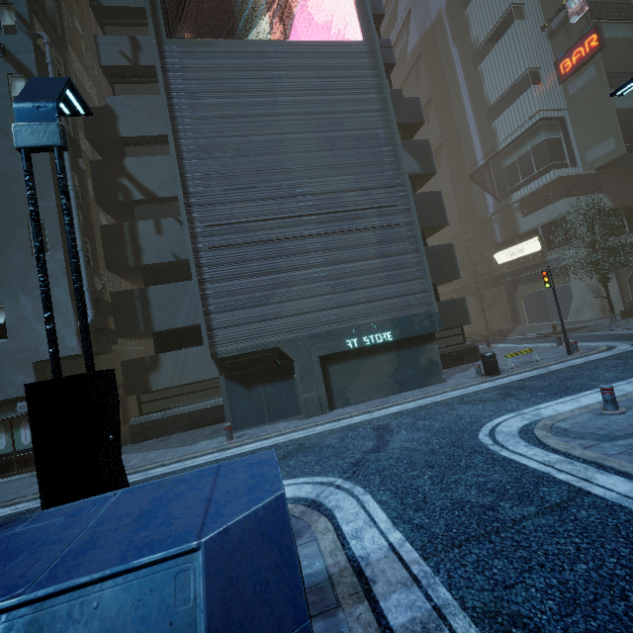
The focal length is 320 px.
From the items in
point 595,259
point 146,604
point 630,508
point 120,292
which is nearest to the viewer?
point 146,604

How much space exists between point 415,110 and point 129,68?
14646mm

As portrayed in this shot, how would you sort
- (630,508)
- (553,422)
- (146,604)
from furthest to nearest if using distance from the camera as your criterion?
(553,422) > (630,508) > (146,604)

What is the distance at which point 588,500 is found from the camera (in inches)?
172

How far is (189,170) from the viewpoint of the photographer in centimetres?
1184

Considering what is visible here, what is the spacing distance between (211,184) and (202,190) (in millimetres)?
411

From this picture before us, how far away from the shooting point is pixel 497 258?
107 feet

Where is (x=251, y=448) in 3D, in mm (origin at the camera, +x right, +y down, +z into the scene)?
(-1977, 4028, 9656)

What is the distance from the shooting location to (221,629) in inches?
58.3

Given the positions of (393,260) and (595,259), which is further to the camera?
(595,259)

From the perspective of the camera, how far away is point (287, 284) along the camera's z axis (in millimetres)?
12133

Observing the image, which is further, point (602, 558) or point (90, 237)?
point (90, 237)

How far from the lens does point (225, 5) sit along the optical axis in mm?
28781

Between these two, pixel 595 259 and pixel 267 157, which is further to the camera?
pixel 595 259

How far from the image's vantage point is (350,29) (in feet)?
52.0

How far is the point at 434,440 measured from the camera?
24.6ft

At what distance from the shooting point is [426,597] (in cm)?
337

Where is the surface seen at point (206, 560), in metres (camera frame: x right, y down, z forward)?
(-0.57, 1.25, 1.63)

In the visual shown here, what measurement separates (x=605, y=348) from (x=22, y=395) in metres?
23.3

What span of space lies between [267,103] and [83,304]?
12.6 m

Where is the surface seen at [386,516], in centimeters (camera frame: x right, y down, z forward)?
(108, 311, 492)

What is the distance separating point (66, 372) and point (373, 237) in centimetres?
1417

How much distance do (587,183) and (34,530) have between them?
127 feet
